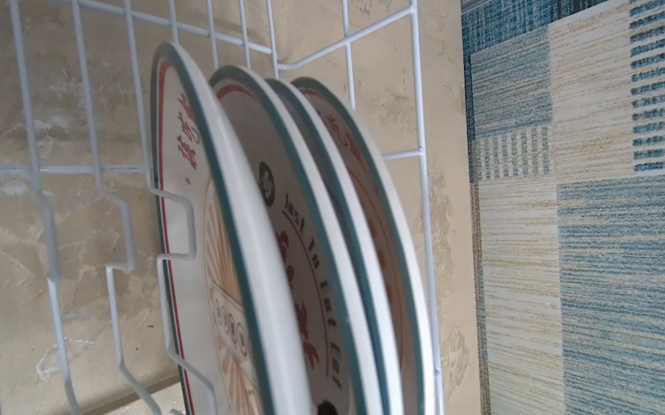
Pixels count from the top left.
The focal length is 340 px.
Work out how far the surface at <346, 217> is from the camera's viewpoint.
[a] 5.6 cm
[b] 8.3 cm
[b] 8.3 cm
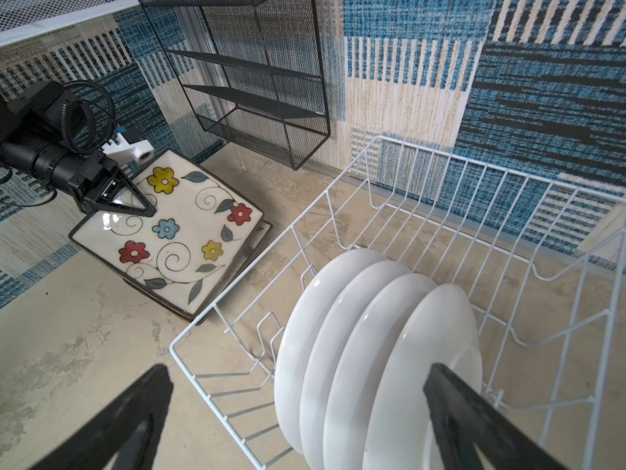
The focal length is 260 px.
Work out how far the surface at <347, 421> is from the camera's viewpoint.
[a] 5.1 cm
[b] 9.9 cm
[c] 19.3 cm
[c] 19.3 cm
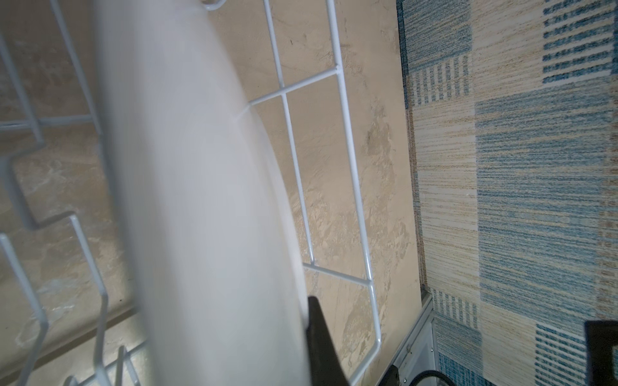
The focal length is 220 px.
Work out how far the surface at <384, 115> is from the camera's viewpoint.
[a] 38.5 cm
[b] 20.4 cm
[a] 38.5 cm
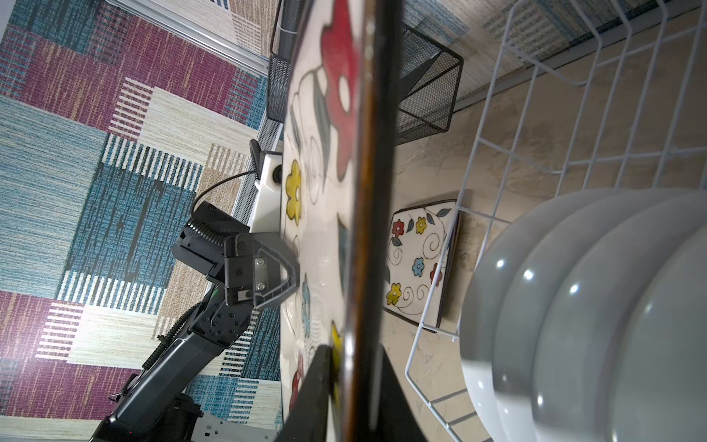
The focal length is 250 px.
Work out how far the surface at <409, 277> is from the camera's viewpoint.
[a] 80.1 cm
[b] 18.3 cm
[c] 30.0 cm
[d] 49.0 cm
[d] 49.0 cm
